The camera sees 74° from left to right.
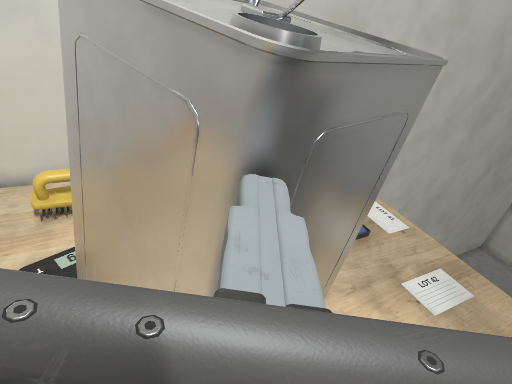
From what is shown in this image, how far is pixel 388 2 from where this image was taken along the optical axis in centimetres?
86.7

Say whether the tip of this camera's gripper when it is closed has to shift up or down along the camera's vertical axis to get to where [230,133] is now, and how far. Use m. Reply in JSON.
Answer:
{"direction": "up", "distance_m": 0.028}

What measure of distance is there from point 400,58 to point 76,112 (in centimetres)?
23.6

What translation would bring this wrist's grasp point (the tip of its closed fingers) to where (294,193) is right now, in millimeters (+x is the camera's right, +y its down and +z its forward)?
(20, -1, 37)

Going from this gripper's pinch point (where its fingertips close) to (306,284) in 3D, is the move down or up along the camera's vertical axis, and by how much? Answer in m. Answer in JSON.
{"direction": "down", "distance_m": 0.023}

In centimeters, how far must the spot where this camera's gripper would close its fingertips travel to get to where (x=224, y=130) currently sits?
3.4

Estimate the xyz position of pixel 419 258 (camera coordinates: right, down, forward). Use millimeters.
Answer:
(348, 141, 717)

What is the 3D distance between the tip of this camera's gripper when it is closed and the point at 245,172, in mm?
14

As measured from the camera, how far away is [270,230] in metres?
0.112

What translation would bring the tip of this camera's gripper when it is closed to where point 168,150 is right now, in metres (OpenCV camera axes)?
(-0.052, -0.025, 0.039)

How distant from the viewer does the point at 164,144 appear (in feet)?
0.632

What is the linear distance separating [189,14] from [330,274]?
294mm

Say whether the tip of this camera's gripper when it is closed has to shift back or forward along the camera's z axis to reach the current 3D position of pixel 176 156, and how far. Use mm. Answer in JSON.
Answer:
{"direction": "forward", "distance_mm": 35}

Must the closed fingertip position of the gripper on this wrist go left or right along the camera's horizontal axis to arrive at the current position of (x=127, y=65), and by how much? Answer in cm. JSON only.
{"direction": "left", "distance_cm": 7.7}

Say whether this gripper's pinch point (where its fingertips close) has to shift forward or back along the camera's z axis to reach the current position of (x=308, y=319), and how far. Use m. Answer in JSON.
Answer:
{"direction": "back", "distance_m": 0.088}

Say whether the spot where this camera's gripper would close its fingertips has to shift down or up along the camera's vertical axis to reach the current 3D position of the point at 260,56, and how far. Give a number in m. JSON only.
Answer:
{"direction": "up", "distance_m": 0.055}

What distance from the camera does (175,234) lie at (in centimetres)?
21.0

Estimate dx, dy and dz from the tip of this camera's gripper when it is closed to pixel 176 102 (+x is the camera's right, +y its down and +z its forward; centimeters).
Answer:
(-4.3, -4.8, 2.2)

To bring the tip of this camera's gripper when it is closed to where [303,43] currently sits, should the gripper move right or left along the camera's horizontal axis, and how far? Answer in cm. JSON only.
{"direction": "right", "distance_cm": 1.9}

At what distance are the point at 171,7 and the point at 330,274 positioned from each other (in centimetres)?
29.7
